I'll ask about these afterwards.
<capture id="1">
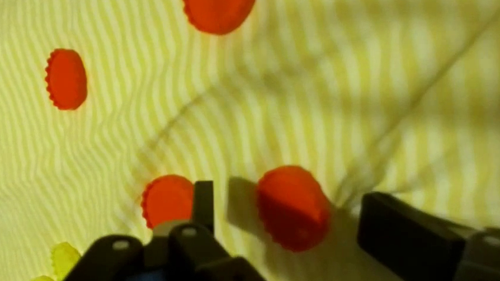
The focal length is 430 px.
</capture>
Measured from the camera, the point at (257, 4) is 15.8 cm away.
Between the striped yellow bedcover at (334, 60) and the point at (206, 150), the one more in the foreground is the striped yellow bedcover at (334, 60).
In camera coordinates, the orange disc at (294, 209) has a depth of 15.9 cm.
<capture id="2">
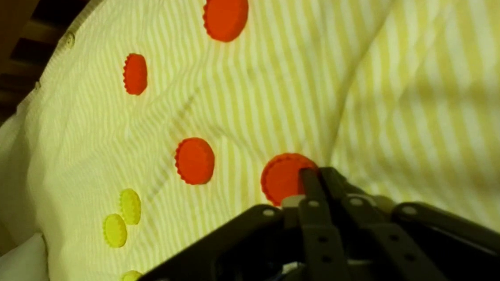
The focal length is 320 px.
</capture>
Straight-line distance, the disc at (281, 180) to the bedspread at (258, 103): 4.4 cm.
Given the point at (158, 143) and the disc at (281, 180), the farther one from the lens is the point at (158, 143).
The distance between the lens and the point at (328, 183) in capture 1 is 15.2 cm.
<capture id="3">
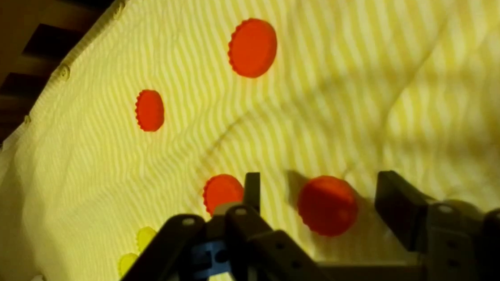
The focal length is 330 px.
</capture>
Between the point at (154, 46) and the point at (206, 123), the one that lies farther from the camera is the point at (154, 46).
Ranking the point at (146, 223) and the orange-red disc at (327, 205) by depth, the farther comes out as the point at (146, 223).
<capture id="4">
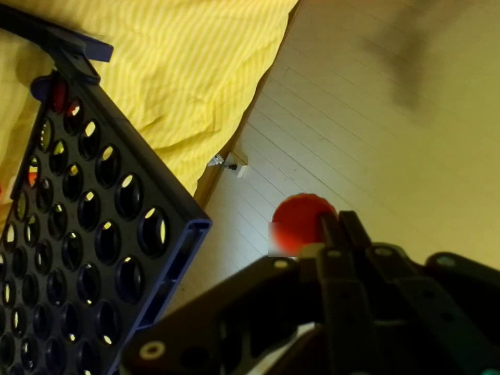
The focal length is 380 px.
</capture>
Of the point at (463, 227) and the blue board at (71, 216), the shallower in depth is the blue board at (71, 216).
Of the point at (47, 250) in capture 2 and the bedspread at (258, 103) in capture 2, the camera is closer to the bedspread at (258, 103) in capture 2.
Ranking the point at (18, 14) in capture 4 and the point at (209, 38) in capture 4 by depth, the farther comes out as the point at (209, 38) in capture 4.
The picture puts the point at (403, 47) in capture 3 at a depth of 13.9 cm.
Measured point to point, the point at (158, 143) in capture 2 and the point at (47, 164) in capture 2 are 24.4 cm apart.
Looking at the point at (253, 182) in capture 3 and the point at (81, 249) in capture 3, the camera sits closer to the point at (253, 182) in capture 3.
